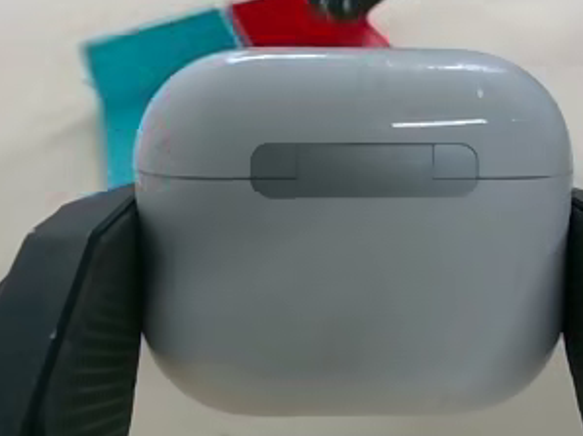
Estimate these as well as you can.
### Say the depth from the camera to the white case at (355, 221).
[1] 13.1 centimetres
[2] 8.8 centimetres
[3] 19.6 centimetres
[2]

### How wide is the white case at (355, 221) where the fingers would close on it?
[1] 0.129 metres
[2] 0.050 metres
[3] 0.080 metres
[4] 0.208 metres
[2]

